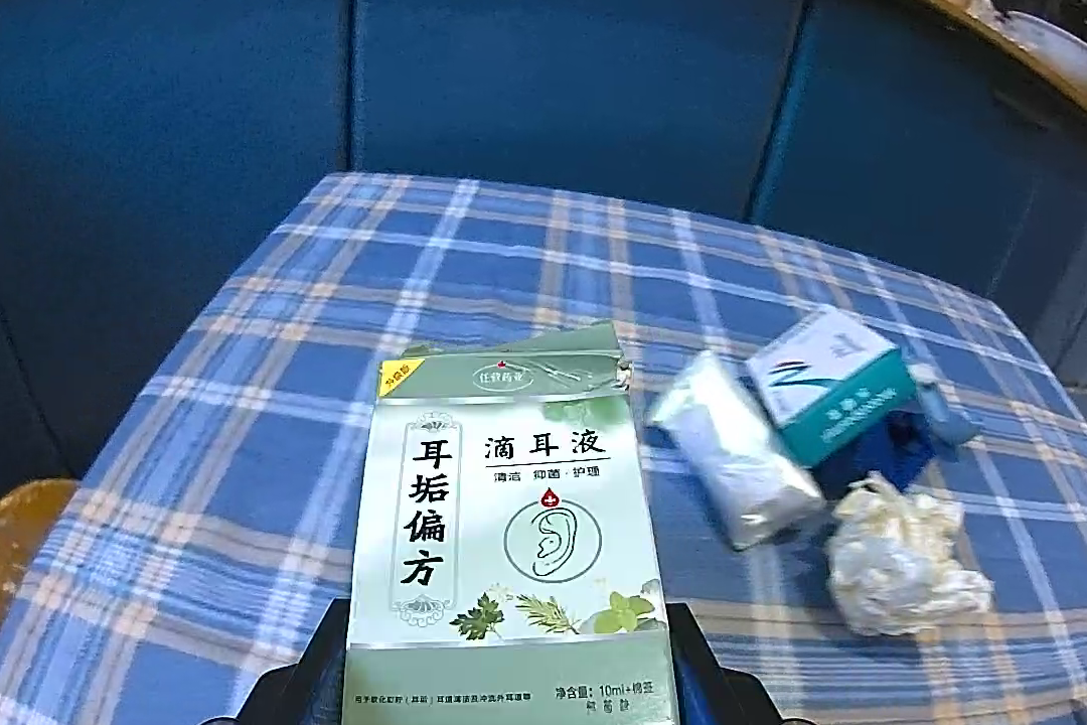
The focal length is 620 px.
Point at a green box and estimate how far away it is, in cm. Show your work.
Position in the image: (510, 561)
Opposite edges: (355, 543), (655, 543)
Size in pixels = 655 - 355 = 300 px
Real size ≈ 5.6 cm
Distance = focal length * real size / size in pixels = 620 * 5.6 / 300 = 11.6 cm
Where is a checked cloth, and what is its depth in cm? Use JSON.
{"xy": [228, 531], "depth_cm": 19.1}
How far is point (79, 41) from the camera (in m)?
0.313
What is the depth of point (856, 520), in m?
0.177
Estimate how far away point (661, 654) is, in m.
0.099
